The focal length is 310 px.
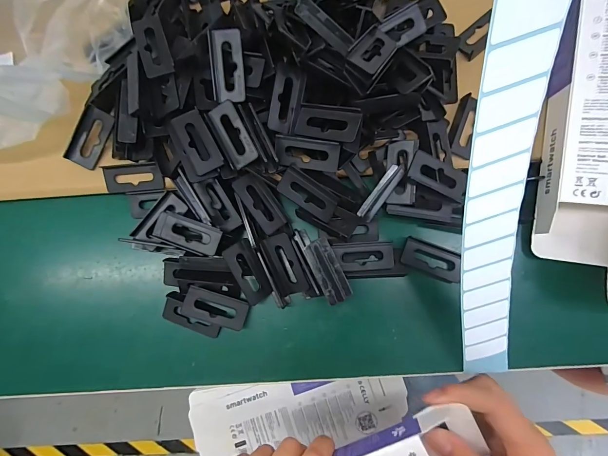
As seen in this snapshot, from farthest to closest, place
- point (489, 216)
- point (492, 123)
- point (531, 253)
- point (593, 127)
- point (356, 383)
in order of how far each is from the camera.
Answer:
point (356, 383) → point (531, 253) → point (593, 127) → point (489, 216) → point (492, 123)

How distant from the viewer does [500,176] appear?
0.492ft

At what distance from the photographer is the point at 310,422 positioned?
35.1cm

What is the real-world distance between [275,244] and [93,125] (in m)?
0.17

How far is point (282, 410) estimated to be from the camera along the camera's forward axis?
1.158 feet

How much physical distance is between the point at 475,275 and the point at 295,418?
0.902 ft

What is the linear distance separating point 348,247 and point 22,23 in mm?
317

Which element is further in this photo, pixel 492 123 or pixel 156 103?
pixel 156 103

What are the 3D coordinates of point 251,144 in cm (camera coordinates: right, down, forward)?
(-3.8, -6.0, 22.3)

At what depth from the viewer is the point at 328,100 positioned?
232 mm

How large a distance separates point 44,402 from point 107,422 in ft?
0.73

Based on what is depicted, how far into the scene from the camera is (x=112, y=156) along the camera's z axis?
0.818ft

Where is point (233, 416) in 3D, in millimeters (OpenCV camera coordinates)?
(-80, 215, 353)

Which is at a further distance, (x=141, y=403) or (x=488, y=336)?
(x=141, y=403)

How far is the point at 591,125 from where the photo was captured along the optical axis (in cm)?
21.0

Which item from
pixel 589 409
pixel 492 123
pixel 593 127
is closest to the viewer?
pixel 492 123

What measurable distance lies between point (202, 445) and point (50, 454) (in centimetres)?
102.9

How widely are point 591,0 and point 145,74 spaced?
0.32 metres

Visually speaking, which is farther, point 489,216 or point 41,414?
point 41,414

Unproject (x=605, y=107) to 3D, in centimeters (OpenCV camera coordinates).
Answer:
(20.3, -8.1, 20.9)

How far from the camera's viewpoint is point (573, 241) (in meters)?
0.23

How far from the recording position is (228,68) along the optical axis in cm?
22.2

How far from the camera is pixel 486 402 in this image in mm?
215
